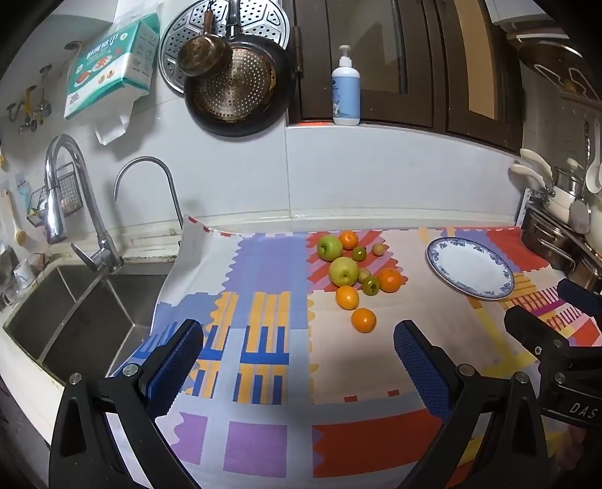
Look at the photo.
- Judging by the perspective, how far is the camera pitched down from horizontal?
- Approx. 30°.
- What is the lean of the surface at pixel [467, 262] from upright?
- Approx. 88°.
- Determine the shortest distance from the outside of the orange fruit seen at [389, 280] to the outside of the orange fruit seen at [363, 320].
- Approx. 7 cm.
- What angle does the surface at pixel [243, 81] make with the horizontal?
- Approx. 86°.
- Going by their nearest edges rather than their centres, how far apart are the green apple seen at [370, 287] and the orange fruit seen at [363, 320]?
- Approx. 6 cm.
